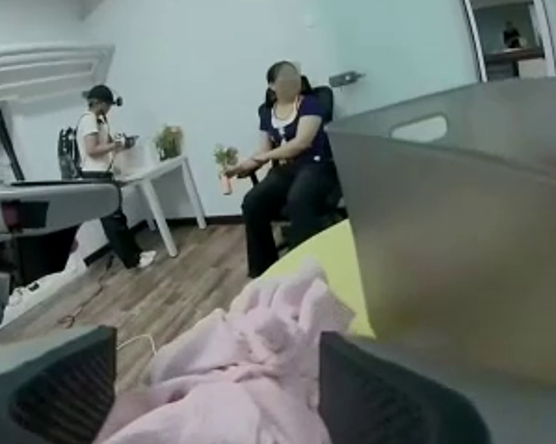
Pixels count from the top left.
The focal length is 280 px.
How long would a straight line from the surface at (93, 281) to the surface at (408, 116) be? Answer in centimeters. No need to be exact. Say it as you would aloud.
two hundred seventy-two centimetres
Let me know how far beyond the surface at (82, 210) the surface at (99, 117) sits along the viewing direction. Answer in centimeters. No need to be exact. Say it as you would aloud.
one hundred sixty-eight centimetres
please estimate depth for the surface at (186, 140)
Answer in centimeters. No need to be exact. Say it as you would aloud.
two hundred forty-five centimetres
Is the camera closer to the surface at (413, 119) than to the surface at (367, 28)?
yes
which is nearer, the surface at (408, 116) or the surface at (93, 281)
the surface at (408, 116)
